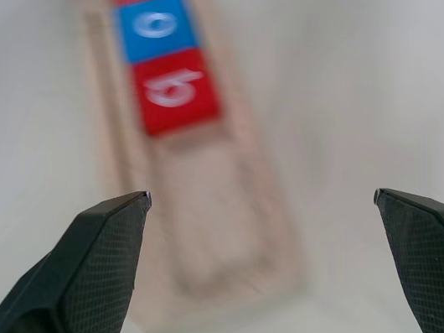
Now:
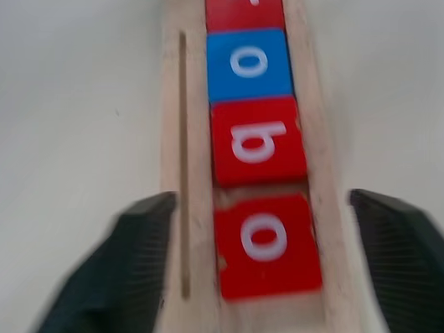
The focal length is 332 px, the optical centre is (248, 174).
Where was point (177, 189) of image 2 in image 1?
[107, 139]
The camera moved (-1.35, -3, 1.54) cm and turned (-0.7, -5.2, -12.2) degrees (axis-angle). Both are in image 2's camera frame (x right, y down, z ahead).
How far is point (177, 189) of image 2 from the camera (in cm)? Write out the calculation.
Match in image 1: (107, 139)
Lens distortion: small
Corrected for the turn = (107, 139) rotated by (0.7, 5.2, 12.2) degrees = (151, 111)
Parallax in y = 111 - 189 = -78 px
Pixels from centre = 111 - 174 = -63 px
Depth = (focal length × move down - pixels from centre × move ahead) / parallax = (332 × (-3) - (-63) × 1.54) / (-78) = (-996 - (-97.02)) / (-78) = -898.98 / (-78) = 11.5 cm
